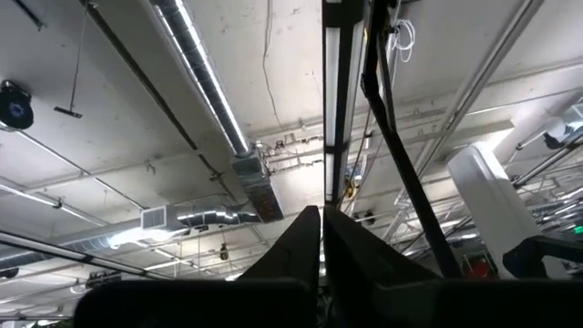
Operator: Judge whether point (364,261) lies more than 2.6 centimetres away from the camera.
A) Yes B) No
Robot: A
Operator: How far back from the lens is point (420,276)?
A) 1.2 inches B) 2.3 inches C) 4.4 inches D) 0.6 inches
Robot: B
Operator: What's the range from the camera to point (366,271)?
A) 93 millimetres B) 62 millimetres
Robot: B
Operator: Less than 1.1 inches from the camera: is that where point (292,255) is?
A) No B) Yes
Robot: A
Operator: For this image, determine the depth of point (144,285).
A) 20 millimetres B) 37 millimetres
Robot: B
